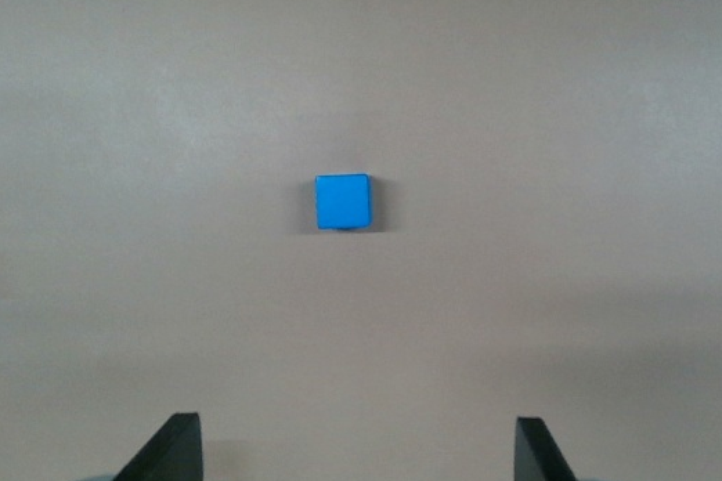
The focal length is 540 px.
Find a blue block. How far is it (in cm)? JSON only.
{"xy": [342, 192], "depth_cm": 49.3}
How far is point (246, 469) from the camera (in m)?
0.575
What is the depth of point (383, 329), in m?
0.556
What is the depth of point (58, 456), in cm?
57.7
